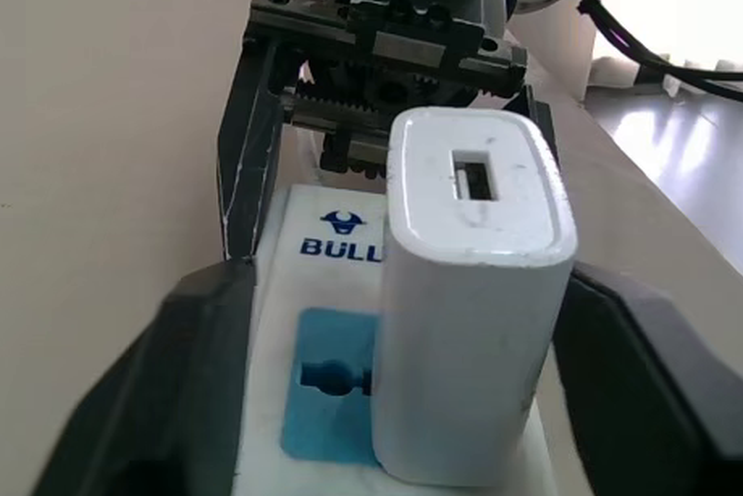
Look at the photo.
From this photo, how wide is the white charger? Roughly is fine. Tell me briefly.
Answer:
My estimate is 23 mm.
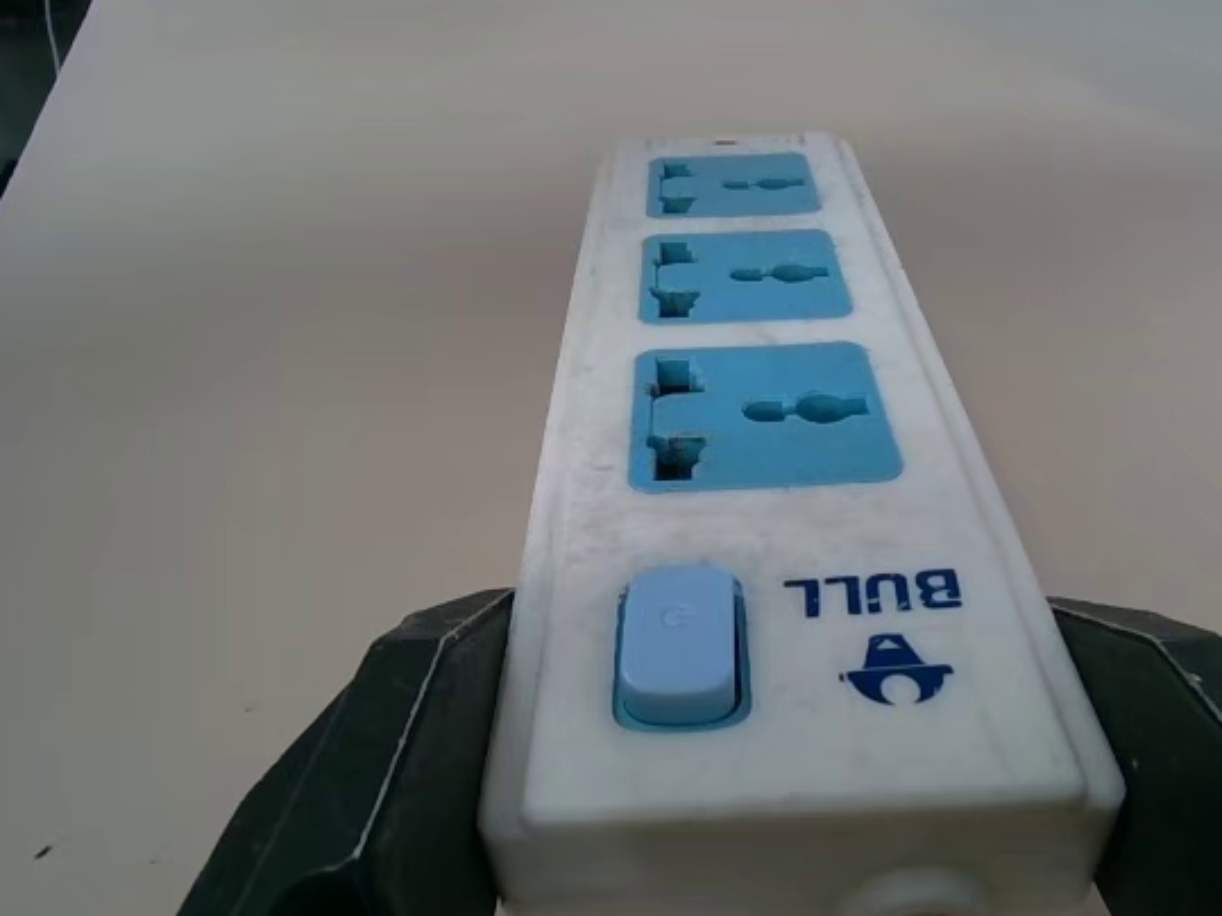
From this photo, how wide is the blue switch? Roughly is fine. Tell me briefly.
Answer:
My estimate is 11 mm.
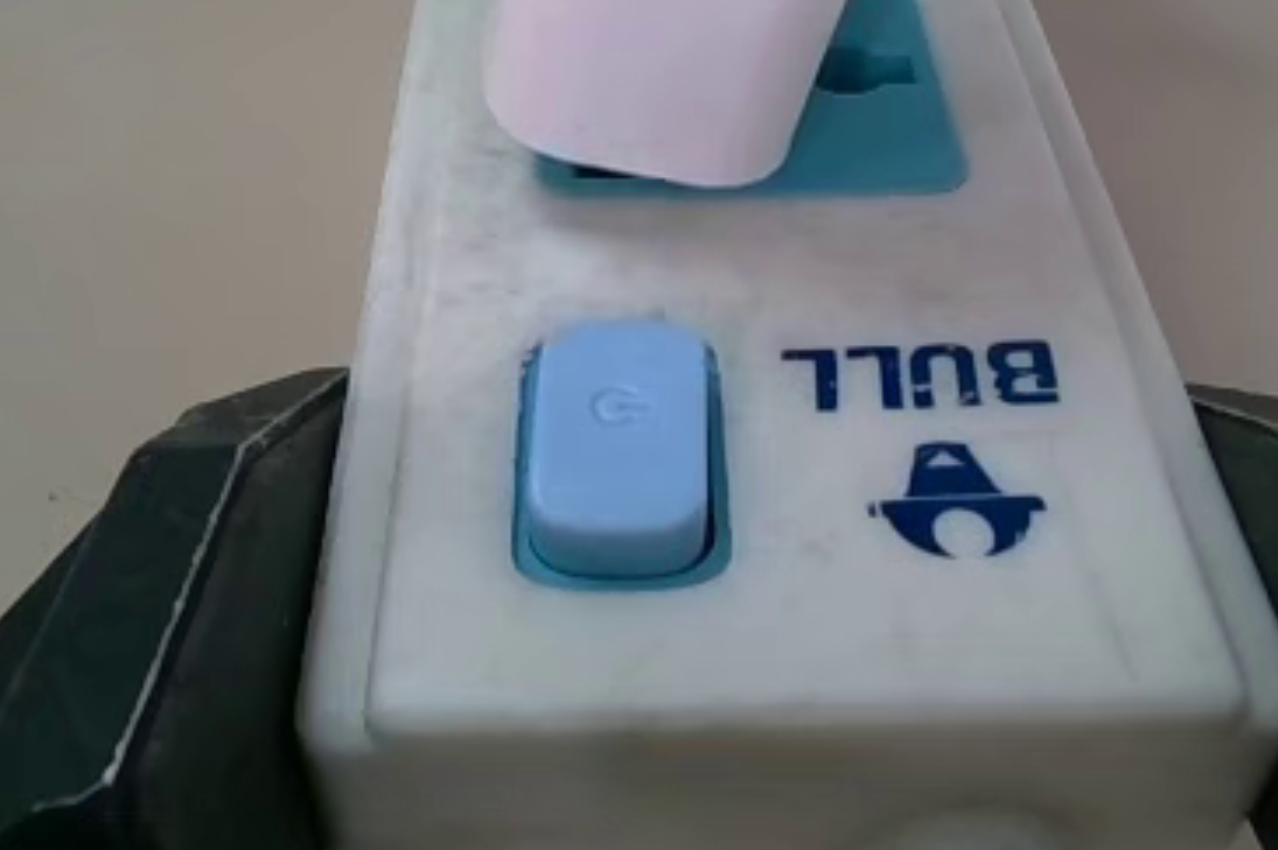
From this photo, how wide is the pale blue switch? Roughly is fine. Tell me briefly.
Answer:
My estimate is 12 mm.
